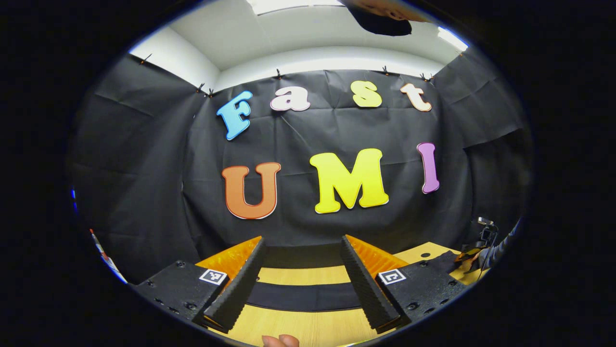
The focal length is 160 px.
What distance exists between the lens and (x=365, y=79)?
0.85m

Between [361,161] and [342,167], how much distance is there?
0.338 feet

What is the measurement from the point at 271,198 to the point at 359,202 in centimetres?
42.9

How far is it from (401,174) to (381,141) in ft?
0.76

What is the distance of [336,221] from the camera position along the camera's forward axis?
2.239 ft

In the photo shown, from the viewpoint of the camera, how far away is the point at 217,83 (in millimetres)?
1009

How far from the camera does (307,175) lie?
0.75 m

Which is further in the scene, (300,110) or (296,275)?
(300,110)

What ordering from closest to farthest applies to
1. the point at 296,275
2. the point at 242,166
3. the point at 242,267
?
the point at 242,267
the point at 296,275
the point at 242,166

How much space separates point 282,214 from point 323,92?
86.2 centimetres

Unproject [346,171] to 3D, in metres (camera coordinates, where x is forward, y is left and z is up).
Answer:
(0.734, -0.190, 0.025)

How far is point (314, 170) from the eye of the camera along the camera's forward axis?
0.76 metres

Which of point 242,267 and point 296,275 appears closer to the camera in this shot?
point 242,267

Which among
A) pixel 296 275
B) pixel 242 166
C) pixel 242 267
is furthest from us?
pixel 242 166

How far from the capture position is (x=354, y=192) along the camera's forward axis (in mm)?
707

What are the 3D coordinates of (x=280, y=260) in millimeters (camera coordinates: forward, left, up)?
(692, 140, -503)

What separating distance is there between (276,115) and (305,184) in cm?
49.0

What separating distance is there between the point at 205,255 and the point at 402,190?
121.1cm

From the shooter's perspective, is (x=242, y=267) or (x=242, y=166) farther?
(x=242, y=166)

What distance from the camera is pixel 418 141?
0.72m

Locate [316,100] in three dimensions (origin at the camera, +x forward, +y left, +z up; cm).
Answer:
(85.1, -5.6, 52.5)

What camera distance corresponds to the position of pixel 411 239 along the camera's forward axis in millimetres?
649

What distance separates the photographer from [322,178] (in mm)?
735
